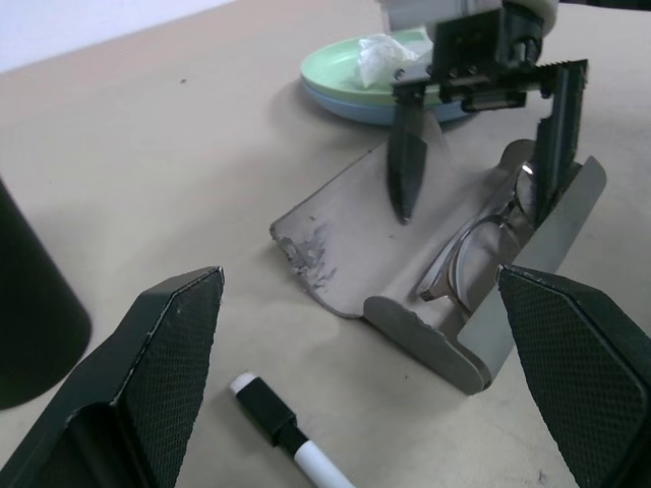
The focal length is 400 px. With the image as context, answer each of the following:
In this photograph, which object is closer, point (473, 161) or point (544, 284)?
point (544, 284)

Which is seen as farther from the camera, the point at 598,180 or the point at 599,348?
the point at 598,180

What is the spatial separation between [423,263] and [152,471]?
173 millimetres

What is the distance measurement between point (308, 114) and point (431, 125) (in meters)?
0.14

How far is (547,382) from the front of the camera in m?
0.08

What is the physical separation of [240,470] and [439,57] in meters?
0.21

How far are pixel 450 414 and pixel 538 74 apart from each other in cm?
16.4

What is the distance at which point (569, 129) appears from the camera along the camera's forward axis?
181mm

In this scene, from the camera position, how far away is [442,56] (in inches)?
8.16

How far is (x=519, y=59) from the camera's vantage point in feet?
0.64

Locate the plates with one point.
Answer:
(351, 87)

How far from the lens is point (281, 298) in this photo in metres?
0.20

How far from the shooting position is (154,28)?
0.60m

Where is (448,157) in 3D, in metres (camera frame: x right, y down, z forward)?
(0.078, -0.057, 0.255)

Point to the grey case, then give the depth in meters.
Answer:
(407, 270), 0.211 meters

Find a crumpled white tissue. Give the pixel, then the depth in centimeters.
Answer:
(383, 56), 33.0 centimeters

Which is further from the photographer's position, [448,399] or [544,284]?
[448,399]

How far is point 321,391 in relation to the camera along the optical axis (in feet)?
0.54

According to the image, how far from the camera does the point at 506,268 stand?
0.332 feet

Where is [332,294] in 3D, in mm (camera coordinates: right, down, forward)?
(3, 24, 201)
